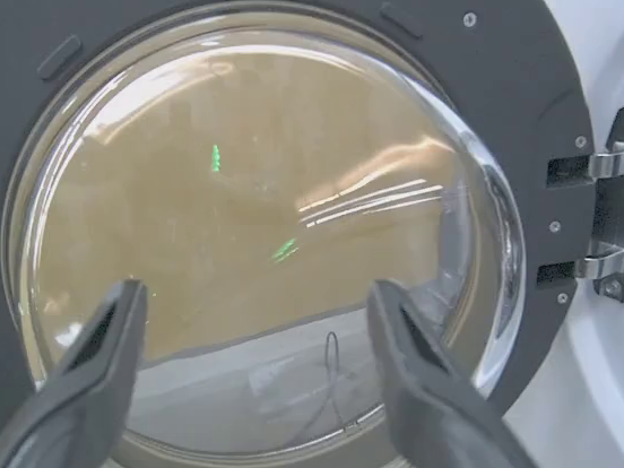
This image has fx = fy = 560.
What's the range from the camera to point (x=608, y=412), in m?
0.460
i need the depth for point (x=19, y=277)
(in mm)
305
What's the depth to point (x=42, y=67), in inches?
11.1
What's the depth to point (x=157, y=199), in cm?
30.5
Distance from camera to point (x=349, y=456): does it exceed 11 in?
Yes.
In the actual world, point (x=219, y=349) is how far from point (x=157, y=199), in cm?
9.7
